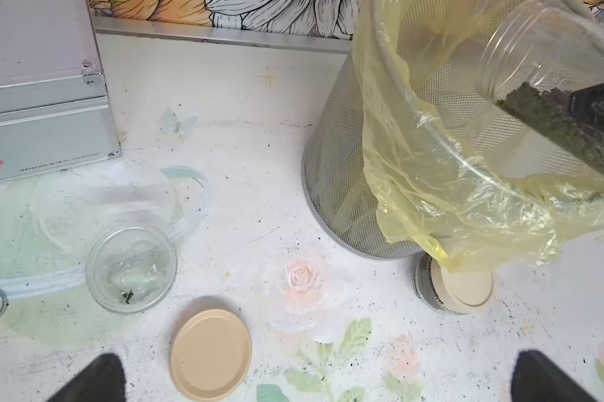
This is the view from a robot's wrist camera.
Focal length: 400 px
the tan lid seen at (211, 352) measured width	8 cm
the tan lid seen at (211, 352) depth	40 cm
